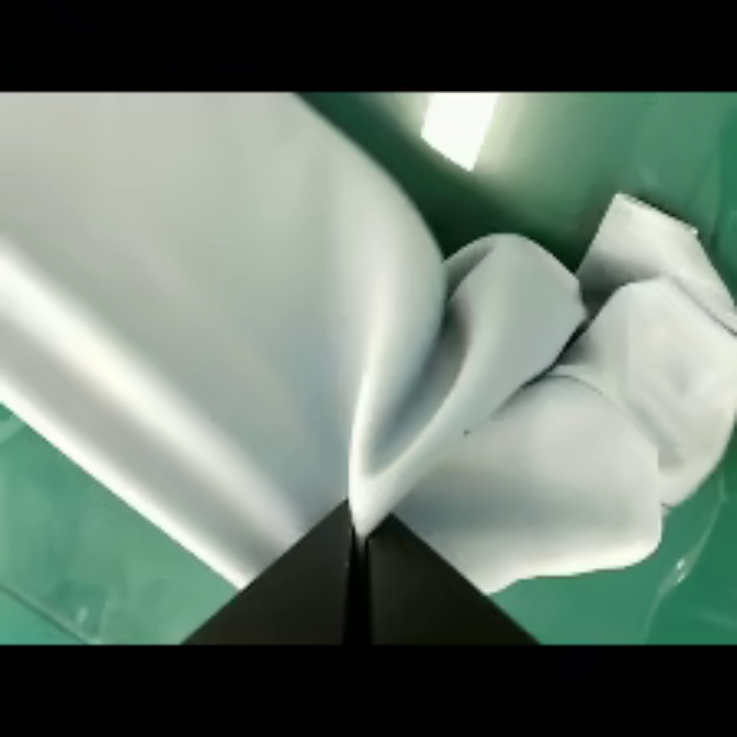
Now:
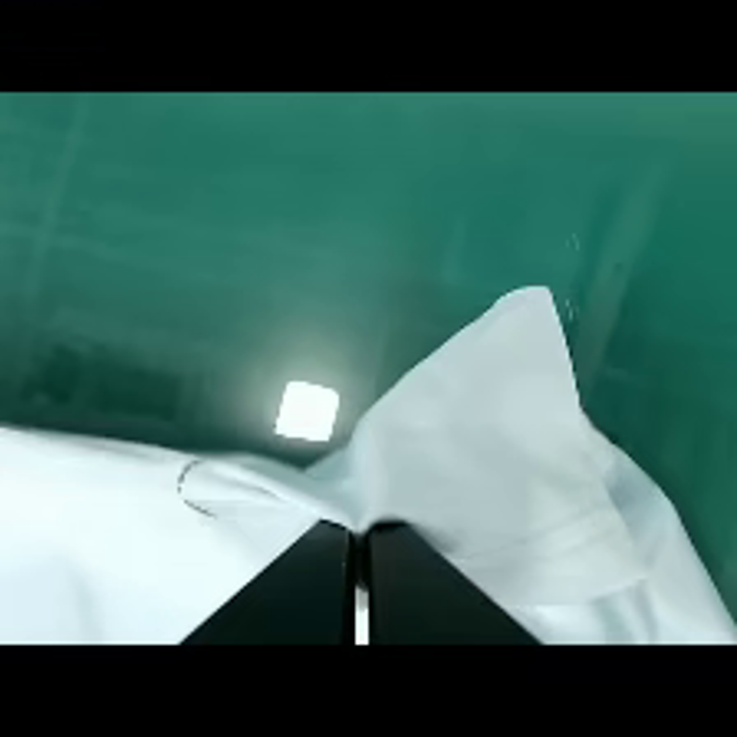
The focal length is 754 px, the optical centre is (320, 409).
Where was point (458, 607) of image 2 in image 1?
on the gripper
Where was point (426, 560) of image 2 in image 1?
on the gripper
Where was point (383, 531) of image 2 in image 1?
on the gripper
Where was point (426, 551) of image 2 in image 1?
on the gripper
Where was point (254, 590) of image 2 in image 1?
on the gripper
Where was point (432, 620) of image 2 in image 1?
on the gripper
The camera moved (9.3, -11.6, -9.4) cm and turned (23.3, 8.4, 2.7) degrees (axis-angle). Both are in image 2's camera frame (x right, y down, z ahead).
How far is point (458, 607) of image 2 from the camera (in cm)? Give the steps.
Match in image 1: it moves with the camera, so can't triangulate
Estimated depth ≈ 11.2 cm
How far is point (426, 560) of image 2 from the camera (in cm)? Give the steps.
Match in image 1: it moves with the camera, so can't triangulate
Estimated depth ≈ 13.1 cm
